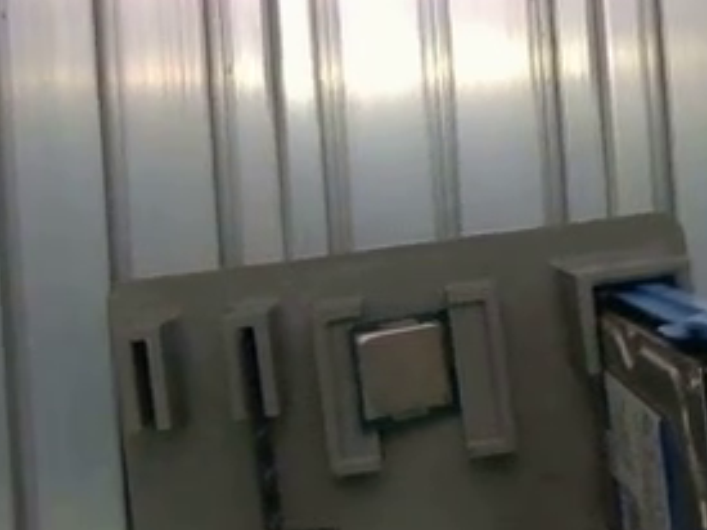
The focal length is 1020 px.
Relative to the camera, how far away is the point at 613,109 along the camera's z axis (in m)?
0.366

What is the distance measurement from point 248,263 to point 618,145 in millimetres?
142

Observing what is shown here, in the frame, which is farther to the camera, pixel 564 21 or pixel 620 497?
pixel 564 21

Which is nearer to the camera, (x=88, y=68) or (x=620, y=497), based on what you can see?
(x=620, y=497)

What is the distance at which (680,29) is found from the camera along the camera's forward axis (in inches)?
14.31

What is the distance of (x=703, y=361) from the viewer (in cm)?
22.3

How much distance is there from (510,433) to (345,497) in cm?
6.3

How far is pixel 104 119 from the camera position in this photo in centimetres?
38.0

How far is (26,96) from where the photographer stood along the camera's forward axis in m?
0.379

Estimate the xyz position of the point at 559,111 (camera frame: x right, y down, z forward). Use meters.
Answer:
(0.076, -0.057, 0.370)

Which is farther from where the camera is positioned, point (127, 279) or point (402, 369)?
point (127, 279)

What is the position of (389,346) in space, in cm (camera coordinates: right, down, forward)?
(1.3, 2.8, 35.8)

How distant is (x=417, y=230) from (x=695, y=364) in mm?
162

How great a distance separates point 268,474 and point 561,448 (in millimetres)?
103

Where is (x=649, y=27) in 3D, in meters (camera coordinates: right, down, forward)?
(0.111, -0.089, 0.369)

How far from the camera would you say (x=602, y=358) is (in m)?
0.331

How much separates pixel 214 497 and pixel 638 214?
182 millimetres

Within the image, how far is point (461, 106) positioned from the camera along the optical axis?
37.0 cm

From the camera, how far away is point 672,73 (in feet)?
1.195

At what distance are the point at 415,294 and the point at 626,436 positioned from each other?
92 millimetres

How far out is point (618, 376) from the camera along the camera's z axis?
12.23 inches
